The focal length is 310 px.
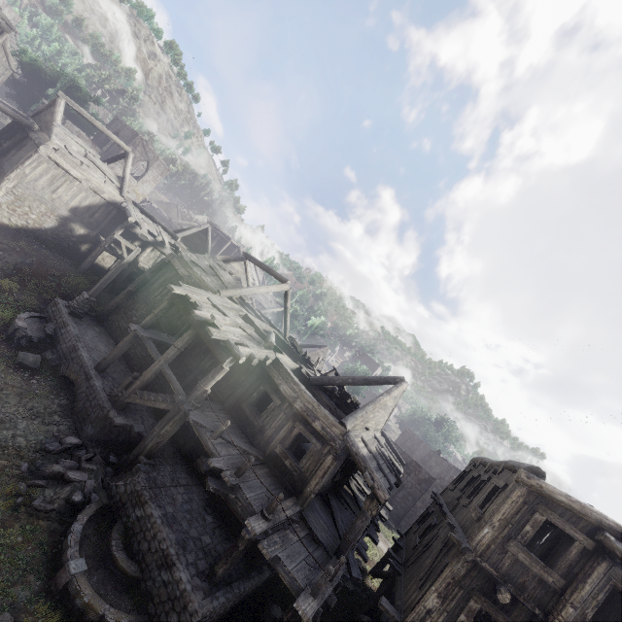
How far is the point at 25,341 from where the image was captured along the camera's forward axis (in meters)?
13.8

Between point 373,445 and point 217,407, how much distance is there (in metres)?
7.17

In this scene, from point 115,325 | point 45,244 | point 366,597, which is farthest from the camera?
point 45,244

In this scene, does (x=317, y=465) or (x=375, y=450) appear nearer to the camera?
(x=317, y=465)

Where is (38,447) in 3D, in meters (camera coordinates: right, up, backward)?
(-9.21, -4.61, -10.51)

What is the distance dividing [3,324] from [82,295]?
330 cm

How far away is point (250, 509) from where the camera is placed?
935cm

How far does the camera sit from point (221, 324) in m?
11.8

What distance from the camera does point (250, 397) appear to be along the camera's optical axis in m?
13.4

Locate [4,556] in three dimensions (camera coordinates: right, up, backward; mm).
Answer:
(-7629, -6106, -7738)

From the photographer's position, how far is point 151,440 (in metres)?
11.3

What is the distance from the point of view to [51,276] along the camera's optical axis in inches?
749

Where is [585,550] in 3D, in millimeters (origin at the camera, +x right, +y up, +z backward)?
(7000, -6108, -7930)

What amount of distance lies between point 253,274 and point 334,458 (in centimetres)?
4263

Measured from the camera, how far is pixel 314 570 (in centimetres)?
912

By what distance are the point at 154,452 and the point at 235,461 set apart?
127 inches

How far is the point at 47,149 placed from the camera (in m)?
18.3

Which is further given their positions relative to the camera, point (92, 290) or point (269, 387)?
point (92, 290)

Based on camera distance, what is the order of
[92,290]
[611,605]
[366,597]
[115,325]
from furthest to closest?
[115,325] → [92,290] → [366,597] → [611,605]

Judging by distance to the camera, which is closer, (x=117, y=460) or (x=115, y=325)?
(x=117, y=460)

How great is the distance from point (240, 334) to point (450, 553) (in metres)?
10.1

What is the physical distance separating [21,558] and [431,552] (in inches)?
472

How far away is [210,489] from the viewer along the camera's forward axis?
30.3 feet
